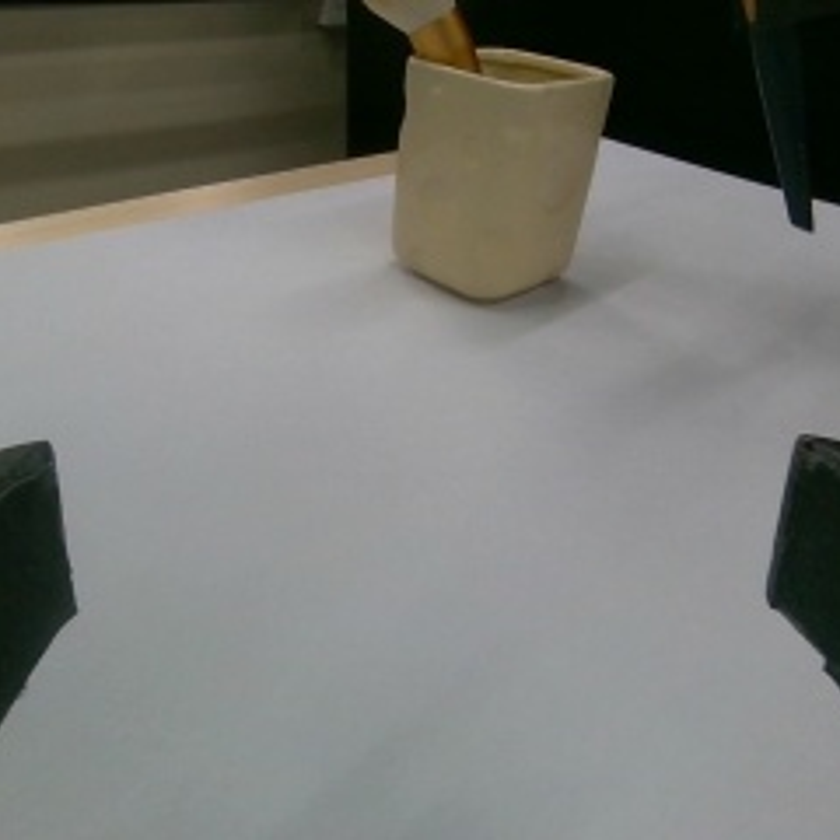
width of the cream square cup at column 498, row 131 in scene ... 9.5 centimeters
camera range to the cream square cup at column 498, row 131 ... 34.2 centimeters
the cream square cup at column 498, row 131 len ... 13.7 centimeters
